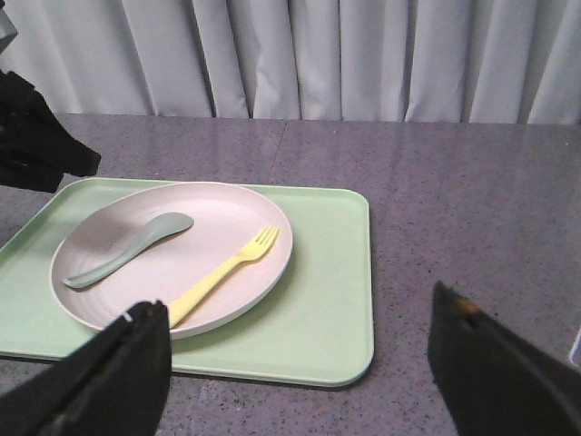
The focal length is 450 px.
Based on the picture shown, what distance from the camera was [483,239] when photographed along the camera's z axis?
471 mm

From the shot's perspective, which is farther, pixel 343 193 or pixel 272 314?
pixel 343 193

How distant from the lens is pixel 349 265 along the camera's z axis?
1.431 ft

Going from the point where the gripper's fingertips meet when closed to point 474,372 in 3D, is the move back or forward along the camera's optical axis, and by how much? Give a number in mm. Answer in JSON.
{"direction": "back", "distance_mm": 26}

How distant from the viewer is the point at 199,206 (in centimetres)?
51.1

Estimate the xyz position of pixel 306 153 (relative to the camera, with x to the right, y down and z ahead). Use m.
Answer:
(0.027, -0.078, 0.641)

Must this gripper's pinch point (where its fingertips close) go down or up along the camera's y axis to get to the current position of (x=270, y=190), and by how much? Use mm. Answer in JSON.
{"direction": "up", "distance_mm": 53}

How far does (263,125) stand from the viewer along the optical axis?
0.722m

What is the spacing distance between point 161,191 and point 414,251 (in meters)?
0.287

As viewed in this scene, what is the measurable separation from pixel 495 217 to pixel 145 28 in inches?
22.21

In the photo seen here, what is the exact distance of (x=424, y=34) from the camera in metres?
0.640

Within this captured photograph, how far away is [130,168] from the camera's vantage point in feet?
2.013

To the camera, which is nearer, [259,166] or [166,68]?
[259,166]

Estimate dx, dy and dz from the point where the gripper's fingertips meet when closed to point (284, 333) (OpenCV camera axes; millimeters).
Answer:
(-5, 72, 253)

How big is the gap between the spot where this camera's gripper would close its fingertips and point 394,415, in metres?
0.238

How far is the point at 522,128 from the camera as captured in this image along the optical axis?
691mm

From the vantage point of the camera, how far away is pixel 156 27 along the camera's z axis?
2.260 feet

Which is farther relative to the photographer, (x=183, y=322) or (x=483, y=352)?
(x=183, y=322)

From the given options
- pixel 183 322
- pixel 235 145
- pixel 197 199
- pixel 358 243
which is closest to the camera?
pixel 183 322

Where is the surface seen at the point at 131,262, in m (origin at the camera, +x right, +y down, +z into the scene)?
(-0.155, 0.054, 0.444)

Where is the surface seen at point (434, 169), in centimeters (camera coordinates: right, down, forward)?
(19.5, -5.0, 59.4)

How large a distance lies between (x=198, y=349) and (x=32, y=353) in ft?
0.423

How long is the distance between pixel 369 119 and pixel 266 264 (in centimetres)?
39.0

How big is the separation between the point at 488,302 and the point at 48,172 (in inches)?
15.49

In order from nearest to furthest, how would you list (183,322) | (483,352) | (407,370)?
1. (483,352)
2. (407,370)
3. (183,322)

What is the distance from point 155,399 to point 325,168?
20.19 inches

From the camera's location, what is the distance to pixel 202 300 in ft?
1.322
